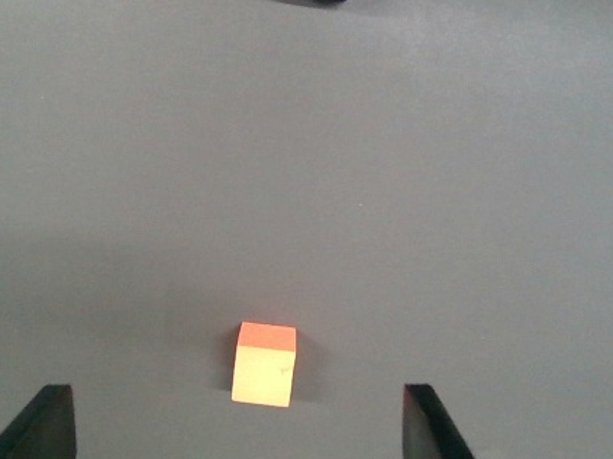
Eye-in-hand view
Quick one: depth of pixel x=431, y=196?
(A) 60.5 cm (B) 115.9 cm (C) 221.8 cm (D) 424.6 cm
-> (A)
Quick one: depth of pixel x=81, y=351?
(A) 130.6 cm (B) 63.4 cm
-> (B)
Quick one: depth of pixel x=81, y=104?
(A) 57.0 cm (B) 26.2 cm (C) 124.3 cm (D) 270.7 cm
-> (A)
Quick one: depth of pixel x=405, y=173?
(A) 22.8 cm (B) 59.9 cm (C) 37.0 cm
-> (B)
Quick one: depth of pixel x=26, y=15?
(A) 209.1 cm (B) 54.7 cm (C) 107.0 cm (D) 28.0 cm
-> (B)
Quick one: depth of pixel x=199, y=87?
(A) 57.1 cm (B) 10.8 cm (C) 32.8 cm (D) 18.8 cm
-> (A)
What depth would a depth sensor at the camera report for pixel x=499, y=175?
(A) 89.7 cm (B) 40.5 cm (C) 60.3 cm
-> (C)
